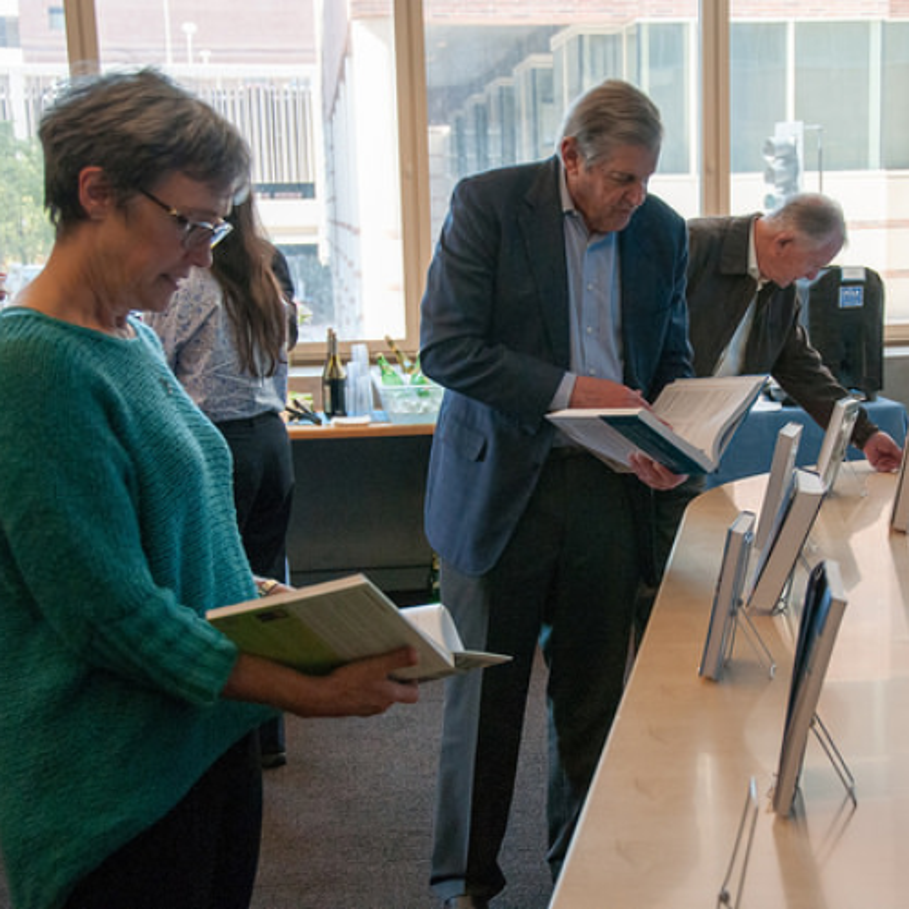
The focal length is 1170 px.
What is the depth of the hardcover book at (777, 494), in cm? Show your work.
Edge pixels: (791, 423), (761, 552)
True size ≈ 22.7 cm
Apparent size = √((791 - 761)² + (552 - 423)²) = 132 px
Depth = focal length × true size / apparent size = 1170 × 22.7 / 132 = 201.2 cm
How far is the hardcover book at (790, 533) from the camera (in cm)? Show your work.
Edge pixels: (814, 473), (757, 614)
True size ≈ 24.4 cm
Apparent size = √((814 - 757)² + (614 - 473)²) = 152 px
Depth = focal length × true size / apparent size = 1170 × 24.4 / 152 = 187.8 cm
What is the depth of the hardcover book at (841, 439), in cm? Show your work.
Edge pixels: (855, 398), (825, 490)
True size ≈ 20.8 cm
Apparent size = √((855 - 825)² + (490 - 398)²) = 97 px
Depth = focal length × true size / apparent size = 1170 × 20.8 / 97 = 250.9 cm
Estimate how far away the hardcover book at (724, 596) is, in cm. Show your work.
Edge pixels: (745, 511), (711, 681)
True size ≈ 23.9 cm
Apparent size = √((745 - 711)² + (681 - 511)²) = 173 px
Depth = focal length × true size / apparent size = 1170 × 23.9 / 173 = 161.6 cm
